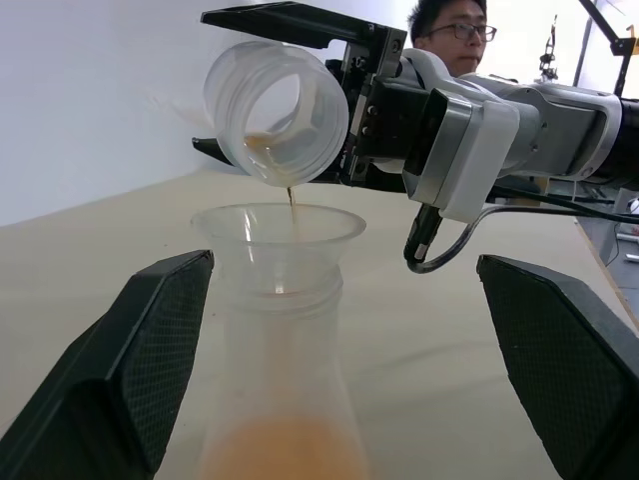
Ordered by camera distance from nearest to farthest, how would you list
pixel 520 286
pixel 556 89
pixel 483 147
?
pixel 520 286
pixel 483 147
pixel 556 89

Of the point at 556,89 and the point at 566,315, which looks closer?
the point at 566,315

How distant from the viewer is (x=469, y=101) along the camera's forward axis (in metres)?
0.148

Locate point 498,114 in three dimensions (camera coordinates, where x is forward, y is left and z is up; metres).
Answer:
(0.142, -0.065, 0.046)

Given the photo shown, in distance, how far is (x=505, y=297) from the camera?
89 mm

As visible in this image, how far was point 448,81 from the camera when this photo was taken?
0.161 metres

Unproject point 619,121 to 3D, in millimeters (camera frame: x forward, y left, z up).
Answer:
(218, -168, 67)

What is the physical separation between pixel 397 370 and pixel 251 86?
0.215 meters

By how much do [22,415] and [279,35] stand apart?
0.528ft

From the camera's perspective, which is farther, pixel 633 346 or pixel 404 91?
pixel 404 91

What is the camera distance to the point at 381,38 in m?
0.164

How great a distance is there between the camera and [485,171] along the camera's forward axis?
0.155 meters

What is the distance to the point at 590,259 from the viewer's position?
0.506 meters

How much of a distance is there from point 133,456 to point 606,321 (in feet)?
0.266

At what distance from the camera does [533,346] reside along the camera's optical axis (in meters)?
0.075

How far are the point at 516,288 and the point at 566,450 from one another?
0.103 ft

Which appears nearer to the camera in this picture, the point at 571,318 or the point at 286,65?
the point at 571,318

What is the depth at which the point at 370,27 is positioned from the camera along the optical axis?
16.4cm

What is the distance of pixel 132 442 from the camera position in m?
0.062

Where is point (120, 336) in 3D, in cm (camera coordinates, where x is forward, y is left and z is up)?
(6.1, 3.1, -1.5)

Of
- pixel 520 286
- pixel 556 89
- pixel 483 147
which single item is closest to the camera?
pixel 520 286

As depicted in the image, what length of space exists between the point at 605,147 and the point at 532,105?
0.055m

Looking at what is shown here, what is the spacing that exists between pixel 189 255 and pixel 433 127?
0.112 m
